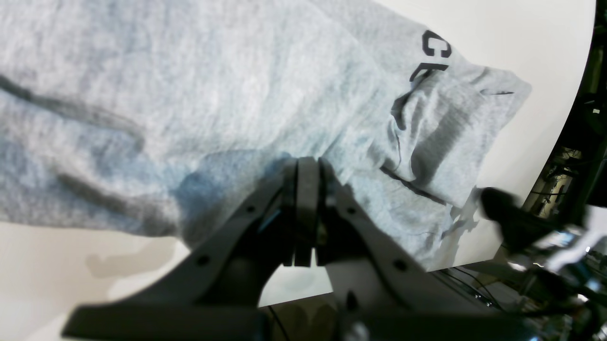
Query: What distance separates point x=363, y=230 from the camera? A rough figure will do.
Result: 0.08 meters
Query: What distance separates point x=409, y=298 from the camera? A rough figure will do.
Result: 0.05 meters
Query: What distance separates point x=303, y=88 from the camera? A rough figure will do.
Result: 0.13 meters
